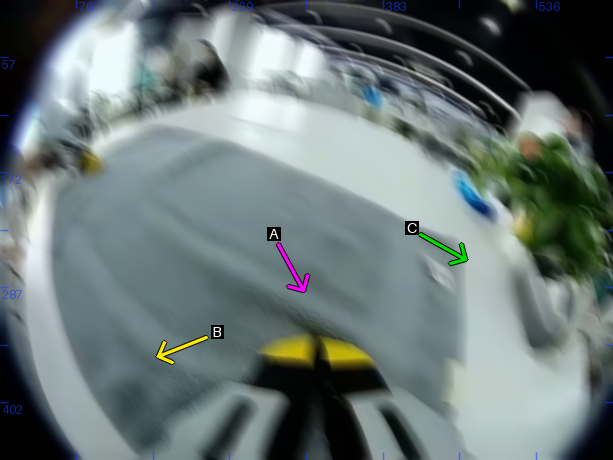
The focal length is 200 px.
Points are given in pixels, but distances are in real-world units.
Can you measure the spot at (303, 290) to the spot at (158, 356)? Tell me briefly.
Just about 11 centimetres.
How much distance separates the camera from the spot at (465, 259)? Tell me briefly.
Around 23 centimetres.
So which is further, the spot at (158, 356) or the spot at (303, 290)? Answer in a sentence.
It's the spot at (303, 290).
